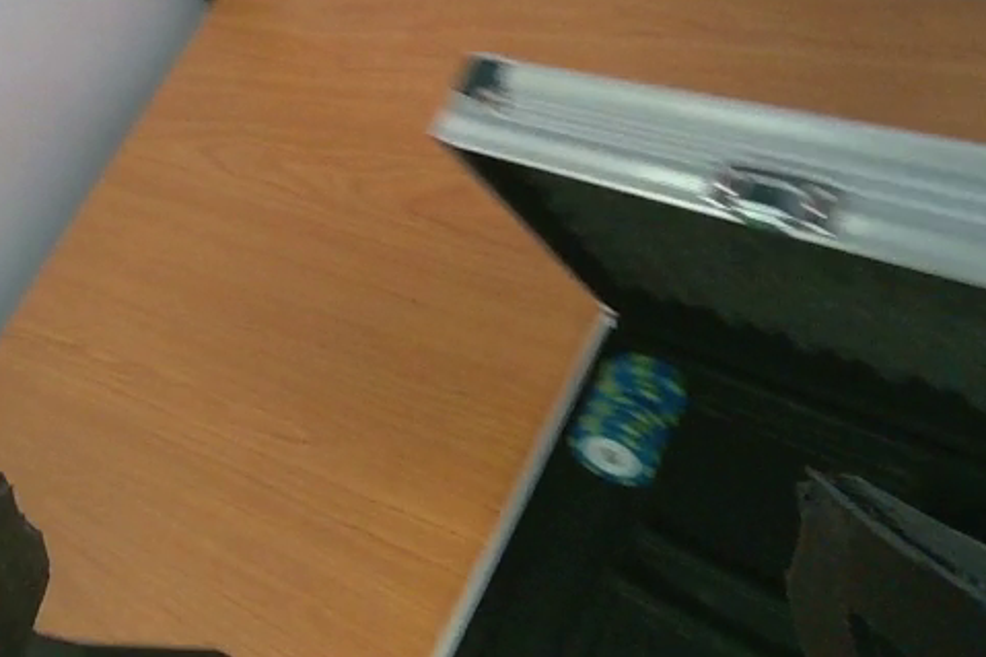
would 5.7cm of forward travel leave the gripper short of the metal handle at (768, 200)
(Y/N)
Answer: Y
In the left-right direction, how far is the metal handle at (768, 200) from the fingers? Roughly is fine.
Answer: 9cm to the right
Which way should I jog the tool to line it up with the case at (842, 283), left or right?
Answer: right
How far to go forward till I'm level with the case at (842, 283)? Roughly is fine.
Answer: 16cm
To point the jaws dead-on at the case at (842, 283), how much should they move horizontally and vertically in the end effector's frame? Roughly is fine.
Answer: 14cm to the right; 6cm down
